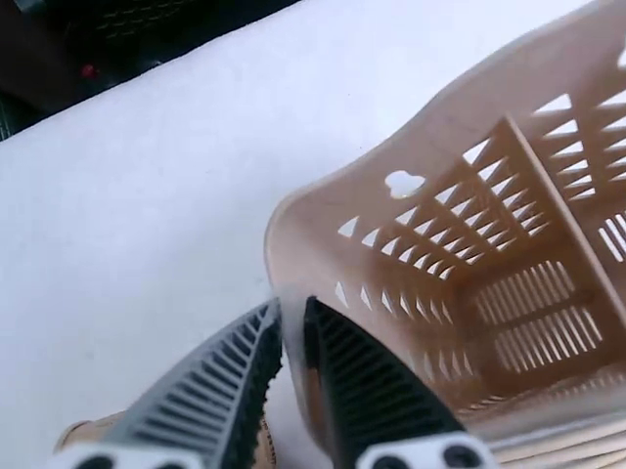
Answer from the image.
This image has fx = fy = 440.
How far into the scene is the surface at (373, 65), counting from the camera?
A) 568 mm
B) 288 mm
B) 288 mm
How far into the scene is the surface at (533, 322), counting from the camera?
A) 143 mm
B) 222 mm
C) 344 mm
B) 222 mm
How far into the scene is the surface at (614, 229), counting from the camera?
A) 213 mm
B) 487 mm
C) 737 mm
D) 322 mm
A) 213 mm
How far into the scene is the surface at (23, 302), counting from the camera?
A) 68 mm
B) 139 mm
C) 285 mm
C) 285 mm
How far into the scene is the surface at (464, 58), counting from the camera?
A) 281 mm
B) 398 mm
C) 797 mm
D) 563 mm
A) 281 mm
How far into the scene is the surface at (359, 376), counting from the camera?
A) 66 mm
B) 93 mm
B) 93 mm
